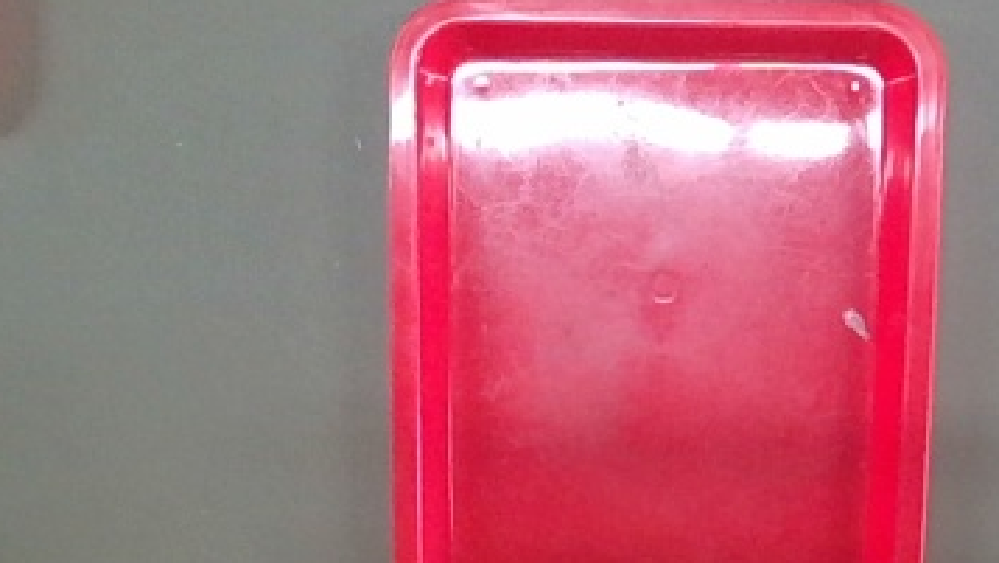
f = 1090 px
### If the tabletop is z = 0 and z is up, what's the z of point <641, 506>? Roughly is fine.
0 centimetres

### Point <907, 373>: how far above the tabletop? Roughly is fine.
2 centimetres

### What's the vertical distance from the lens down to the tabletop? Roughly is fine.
55 centimetres

